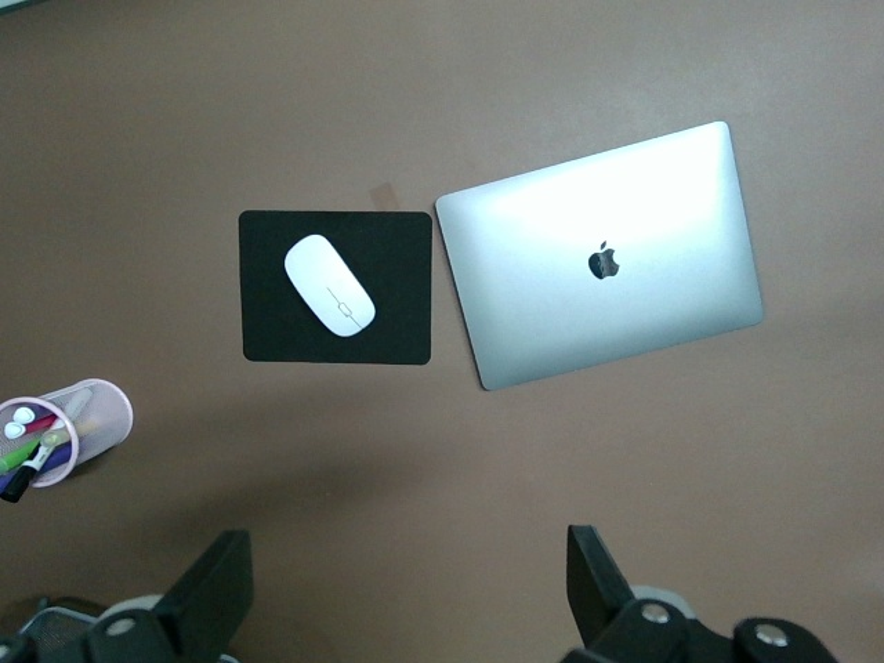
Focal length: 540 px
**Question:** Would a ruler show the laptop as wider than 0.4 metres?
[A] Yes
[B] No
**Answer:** [B] No

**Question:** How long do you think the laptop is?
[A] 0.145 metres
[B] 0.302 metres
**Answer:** [B] 0.302 metres

